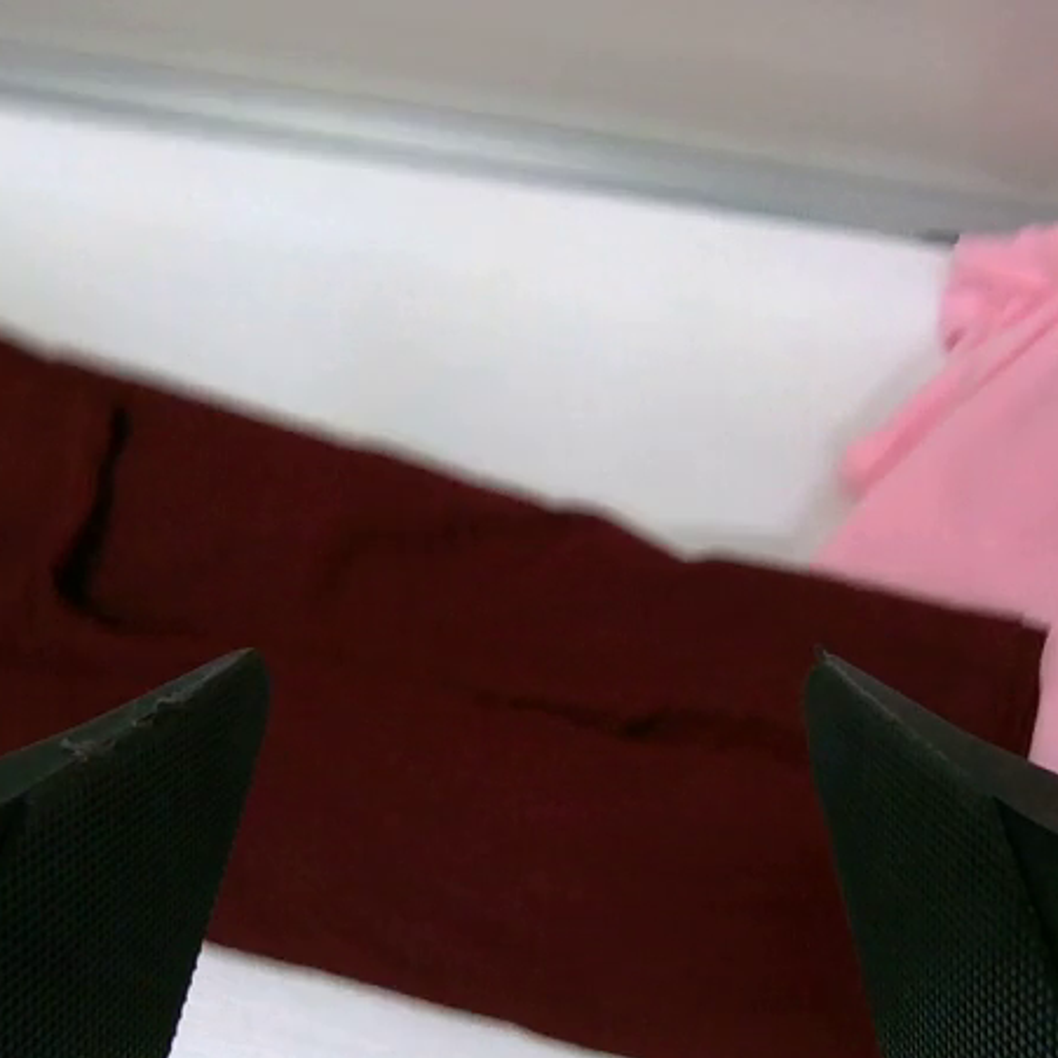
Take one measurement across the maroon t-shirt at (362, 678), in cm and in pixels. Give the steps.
Actual size: about 19.6 cm
Endpoints: (282, 958), (424, 466)
Size in pixels = sqrt((424 - 282)^2 + (958 - 466)^2) = 512 px
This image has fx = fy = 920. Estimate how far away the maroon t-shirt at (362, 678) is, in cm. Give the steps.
Distance = focal length * actual size / size in pixels = 920 * 19.6 / 512 = 35.2 cm
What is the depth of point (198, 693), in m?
0.125
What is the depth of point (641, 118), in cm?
42.2
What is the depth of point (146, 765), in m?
0.109
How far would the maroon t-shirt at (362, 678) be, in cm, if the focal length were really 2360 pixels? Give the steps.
Distance = focal length * actual size / size in pixels = 2360 * 19.6 / 512 = 90.3 cm
